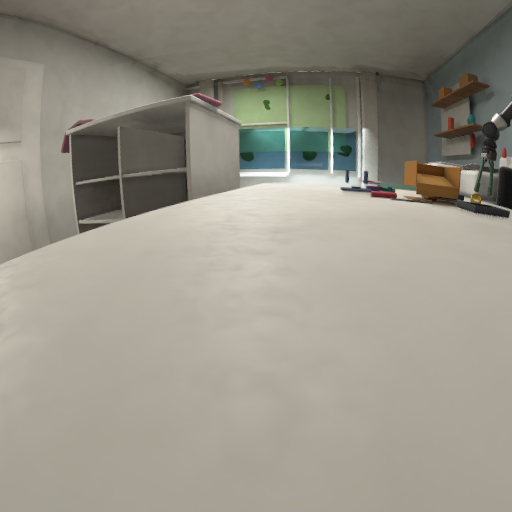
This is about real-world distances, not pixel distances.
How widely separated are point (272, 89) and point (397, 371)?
4.859 m

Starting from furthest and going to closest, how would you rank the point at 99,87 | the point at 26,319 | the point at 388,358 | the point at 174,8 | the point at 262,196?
the point at 99,87
the point at 174,8
the point at 262,196
the point at 26,319
the point at 388,358

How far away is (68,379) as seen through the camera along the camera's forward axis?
84 millimetres

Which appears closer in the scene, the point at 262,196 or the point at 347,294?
the point at 347,294

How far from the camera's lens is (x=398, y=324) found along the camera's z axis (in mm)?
125

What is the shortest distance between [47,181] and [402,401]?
9.675ft

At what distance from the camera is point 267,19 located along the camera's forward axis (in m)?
2.130

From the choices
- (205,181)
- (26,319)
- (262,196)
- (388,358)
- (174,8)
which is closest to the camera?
(388,358)

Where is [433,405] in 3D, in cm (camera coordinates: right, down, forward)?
(6.5, 5.4, 7.1)

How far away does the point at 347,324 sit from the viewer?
129mm

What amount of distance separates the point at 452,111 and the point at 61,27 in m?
4.716

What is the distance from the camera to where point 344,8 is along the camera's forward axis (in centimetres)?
176.3

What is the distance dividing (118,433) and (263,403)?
5.1 centimetres

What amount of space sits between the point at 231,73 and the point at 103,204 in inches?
139.74

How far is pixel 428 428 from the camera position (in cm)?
6.2

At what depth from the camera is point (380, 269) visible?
0.660 ft

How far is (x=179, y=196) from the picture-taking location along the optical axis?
6.934ft

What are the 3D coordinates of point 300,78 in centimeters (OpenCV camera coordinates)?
(76.6, -305.5, 382.3)

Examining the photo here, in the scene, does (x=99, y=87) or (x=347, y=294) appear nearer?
(x=347, y=294)

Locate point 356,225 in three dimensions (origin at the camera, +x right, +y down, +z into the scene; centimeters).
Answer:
(14.8, -4.5, 37.0)

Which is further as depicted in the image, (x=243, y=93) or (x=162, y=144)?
(x=243, y=93)

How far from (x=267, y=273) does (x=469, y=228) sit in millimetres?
424

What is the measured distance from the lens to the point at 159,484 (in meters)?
0.050
